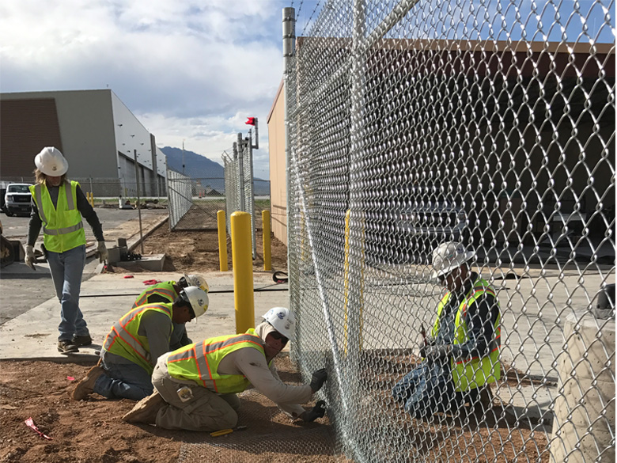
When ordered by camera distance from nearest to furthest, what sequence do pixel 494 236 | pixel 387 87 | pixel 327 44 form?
pixel 494 236, pixel 387 87, pixel 327 44

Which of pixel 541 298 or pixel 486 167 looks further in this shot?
pixel 541 298

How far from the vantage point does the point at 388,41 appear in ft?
8.29

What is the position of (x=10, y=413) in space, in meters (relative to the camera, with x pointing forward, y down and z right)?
(3.63, 1.36, -2.23)

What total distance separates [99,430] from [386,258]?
2350 mm

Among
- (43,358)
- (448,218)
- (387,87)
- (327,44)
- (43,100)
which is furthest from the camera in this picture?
(43,100)

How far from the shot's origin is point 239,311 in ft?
15.2

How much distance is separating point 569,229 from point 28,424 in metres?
3.64

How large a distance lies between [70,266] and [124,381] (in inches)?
63.4

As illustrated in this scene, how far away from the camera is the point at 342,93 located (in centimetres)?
328

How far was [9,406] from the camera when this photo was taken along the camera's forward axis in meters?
3.78

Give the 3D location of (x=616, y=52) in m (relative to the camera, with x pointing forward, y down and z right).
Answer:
(1.15, -0.42, 0.73)

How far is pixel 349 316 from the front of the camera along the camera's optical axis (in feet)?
10.00

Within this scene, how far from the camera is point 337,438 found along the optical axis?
333 centimetres

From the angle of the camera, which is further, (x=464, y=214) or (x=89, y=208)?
(x=89, y=208)

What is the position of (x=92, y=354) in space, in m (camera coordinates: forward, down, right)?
(4.98, 1.26, -2.21)

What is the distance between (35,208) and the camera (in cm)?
512

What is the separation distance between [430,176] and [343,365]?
5.39 feet

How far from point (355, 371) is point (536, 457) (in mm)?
1248

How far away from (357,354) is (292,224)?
1912 mm

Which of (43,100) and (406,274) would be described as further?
(43,100)

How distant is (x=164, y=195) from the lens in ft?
206

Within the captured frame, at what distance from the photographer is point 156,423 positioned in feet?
11.8
